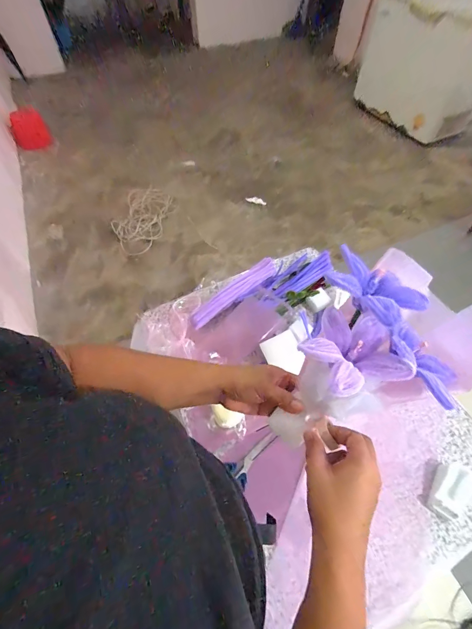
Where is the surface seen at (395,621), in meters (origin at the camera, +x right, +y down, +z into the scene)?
(0.275, 0.529, 0.528)

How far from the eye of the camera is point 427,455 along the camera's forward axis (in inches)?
26.19

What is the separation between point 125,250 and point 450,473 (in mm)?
2039

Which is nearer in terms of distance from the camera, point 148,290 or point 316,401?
point 316,401

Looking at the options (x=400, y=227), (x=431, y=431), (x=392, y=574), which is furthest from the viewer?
(x=400, y=227)

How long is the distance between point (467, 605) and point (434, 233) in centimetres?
190.9

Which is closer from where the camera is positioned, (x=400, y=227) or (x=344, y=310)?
(x=344, y=310)

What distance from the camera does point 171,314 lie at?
872 millimetres

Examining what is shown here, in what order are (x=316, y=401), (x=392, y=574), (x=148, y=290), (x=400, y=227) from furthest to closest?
1. (x=400, y=227)
2. (x=148, y=290)
3. (x=392, y=574)
4. (x=316, y=401)

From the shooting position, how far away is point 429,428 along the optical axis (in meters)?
0.70

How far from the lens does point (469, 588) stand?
1.06m

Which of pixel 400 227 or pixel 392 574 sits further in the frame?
pixel 400 227

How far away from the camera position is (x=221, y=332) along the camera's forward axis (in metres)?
0.83

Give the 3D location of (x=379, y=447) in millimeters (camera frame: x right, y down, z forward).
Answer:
(318, 294, 678)

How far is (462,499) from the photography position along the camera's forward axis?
2.042ft

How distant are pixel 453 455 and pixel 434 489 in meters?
0.10

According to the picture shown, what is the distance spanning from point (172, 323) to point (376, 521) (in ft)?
2.08

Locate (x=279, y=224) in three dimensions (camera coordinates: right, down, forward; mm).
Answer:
(332, -687, 2345)

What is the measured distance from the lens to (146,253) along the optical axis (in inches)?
83.82

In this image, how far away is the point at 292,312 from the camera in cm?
86.4

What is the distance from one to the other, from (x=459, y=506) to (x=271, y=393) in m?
0.54

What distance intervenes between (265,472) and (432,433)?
391mm

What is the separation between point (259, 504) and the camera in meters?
0.62
